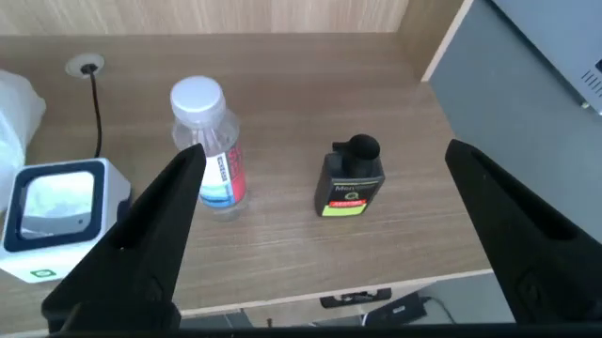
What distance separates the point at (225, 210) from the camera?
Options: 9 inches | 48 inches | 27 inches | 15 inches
15 inches

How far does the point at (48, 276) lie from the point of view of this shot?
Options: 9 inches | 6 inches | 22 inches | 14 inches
14 inches

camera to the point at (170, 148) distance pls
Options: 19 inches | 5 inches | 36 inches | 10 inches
19 inches

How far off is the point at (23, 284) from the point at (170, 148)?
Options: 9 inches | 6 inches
9 inches

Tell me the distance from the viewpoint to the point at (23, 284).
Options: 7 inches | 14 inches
14 inches

